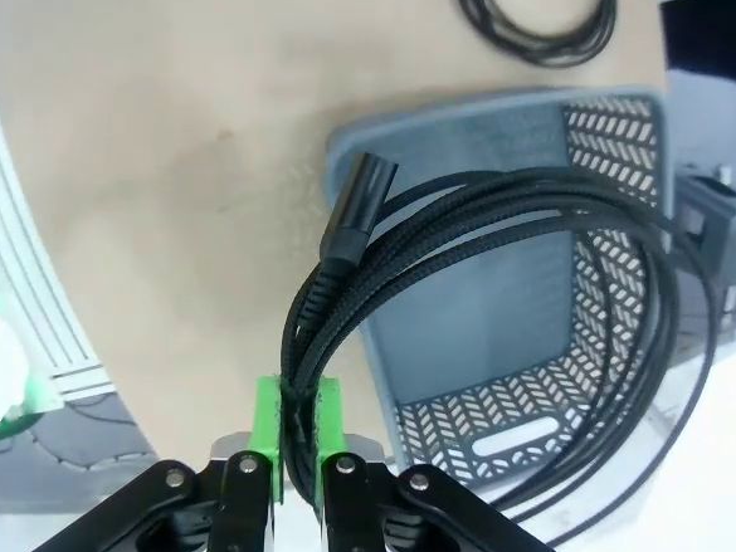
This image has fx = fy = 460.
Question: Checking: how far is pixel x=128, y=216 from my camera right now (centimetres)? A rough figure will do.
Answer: 33 cm.

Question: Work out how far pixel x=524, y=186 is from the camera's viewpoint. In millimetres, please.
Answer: 126 mm.

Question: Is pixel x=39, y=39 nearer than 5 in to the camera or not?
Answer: No.

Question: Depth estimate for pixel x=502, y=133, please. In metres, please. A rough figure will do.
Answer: 0.35 m.

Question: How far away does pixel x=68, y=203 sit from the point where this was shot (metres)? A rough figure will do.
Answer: 0.32 m.

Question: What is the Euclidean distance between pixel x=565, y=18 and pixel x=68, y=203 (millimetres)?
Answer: 438 mm.

